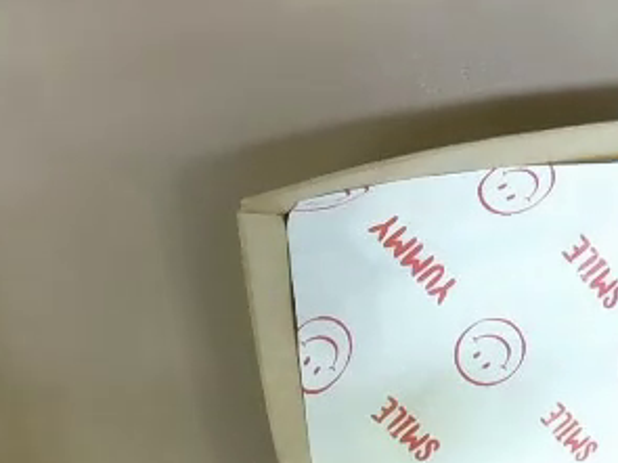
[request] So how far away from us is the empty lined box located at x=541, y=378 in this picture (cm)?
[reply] 18.1 centimetres
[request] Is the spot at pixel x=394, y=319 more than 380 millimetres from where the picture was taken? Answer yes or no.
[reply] No
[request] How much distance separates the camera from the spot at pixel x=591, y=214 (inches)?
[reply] 6.7 inches
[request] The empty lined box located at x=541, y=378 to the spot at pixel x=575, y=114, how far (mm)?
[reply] 65 millimetres
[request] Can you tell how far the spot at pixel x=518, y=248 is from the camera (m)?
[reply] 0.172 metres
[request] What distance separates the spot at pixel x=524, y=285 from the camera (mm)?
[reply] 175 millimetres
